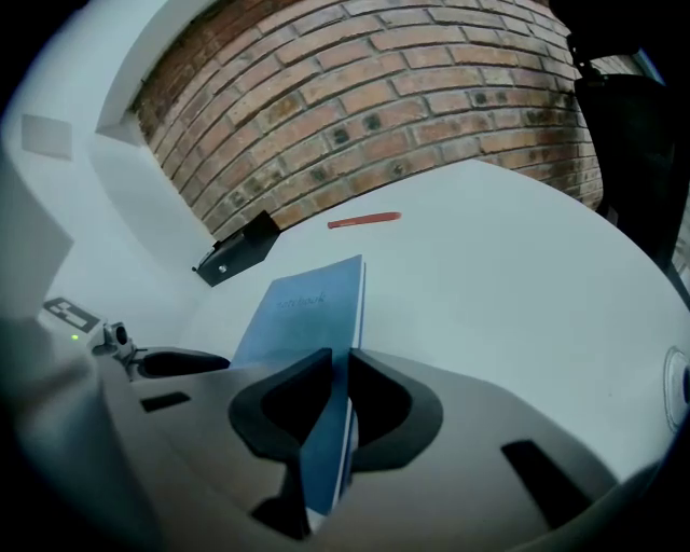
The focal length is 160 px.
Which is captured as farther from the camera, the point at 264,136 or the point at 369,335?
the point at 264,136

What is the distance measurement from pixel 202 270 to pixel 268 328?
39.1 cm

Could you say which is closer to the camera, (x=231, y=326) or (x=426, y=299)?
(x=426, y=299)

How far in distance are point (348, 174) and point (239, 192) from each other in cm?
30.0

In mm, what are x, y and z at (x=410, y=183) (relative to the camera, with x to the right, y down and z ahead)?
(144, -190, 316)

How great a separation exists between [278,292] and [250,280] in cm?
15.6

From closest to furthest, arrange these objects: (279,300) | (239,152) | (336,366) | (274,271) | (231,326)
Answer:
1. (336,366)
2. (279,300)
3. (231,326)
4. (274,271)
5. (239,152)

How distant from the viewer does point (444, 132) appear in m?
0.28

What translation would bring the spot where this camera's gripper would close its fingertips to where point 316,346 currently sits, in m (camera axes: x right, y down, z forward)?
(-0.016, 0.010, 0.022)

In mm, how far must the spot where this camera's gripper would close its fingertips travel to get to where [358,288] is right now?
59

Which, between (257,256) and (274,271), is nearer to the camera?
(274,271)

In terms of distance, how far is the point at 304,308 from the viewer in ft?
0.51

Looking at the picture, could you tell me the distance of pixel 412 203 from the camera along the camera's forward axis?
250 mm

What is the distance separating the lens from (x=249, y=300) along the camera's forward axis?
0.26m

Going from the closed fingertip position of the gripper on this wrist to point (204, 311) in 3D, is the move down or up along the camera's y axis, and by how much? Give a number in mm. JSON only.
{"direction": "down", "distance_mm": 46}

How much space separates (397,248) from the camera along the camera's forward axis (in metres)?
0.19

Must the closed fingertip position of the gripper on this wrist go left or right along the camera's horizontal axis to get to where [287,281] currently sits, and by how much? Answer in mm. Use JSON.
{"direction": "left", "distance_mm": 66}

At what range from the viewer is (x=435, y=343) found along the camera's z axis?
103 millimetres

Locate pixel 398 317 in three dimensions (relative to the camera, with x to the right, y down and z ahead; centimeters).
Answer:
(4.6, 3.9, 13.0)

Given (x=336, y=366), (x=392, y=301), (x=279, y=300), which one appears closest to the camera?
(x=336, y=366)

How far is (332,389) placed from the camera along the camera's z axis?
10.3cm

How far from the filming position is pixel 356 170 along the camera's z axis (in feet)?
1.16

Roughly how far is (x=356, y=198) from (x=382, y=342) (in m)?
0.35

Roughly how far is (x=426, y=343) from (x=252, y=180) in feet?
1.60

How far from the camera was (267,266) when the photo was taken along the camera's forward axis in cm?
31.7

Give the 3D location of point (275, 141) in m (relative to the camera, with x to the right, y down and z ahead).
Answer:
(-0.160, -0.302, 0.306)

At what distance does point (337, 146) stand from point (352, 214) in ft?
0.56
